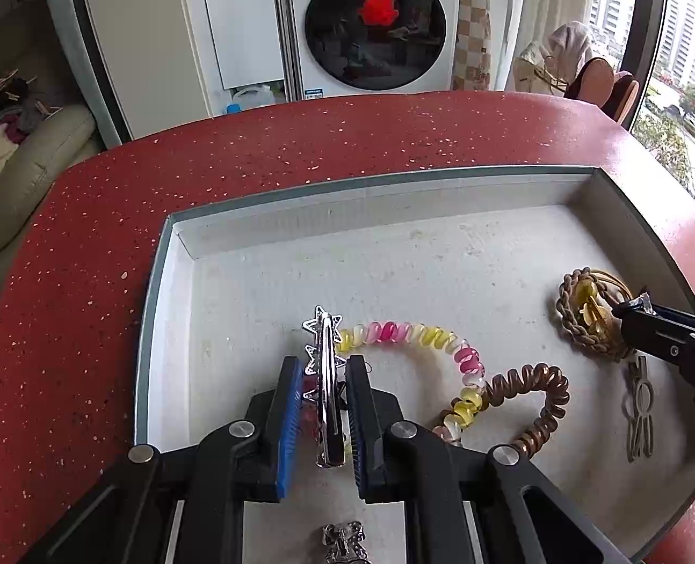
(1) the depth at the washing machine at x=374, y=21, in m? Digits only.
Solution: 0.845
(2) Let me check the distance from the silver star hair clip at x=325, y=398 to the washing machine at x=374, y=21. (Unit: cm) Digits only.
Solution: 116.7
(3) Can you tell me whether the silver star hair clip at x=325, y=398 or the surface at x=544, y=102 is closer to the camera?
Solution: silver star hair clip at x=325, y=398
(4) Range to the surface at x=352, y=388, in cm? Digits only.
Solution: 9.7
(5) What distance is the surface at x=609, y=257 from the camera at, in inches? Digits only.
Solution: 6.9
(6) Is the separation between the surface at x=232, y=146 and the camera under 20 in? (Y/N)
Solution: Y
